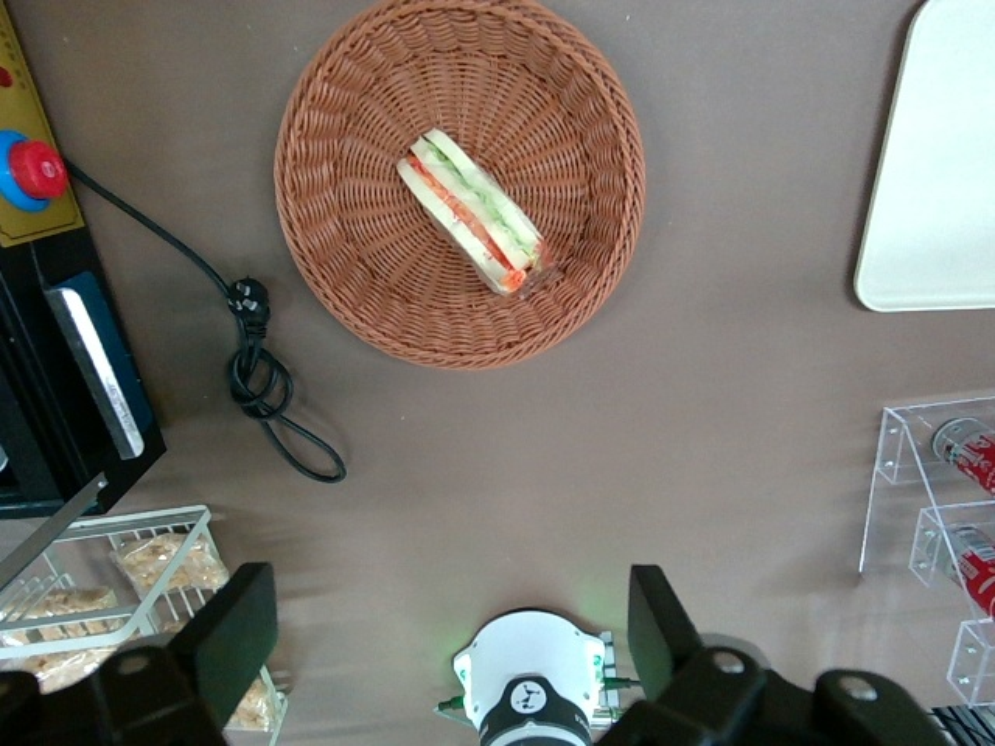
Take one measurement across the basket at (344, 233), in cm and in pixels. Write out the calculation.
Actual span: about 29.0 cm
Edges: (275, 184), (644, 184)
Span in pixels = 644 - 275 = 369 px
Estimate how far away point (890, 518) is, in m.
0.68
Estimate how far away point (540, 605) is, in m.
0.73
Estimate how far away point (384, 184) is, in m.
0.51
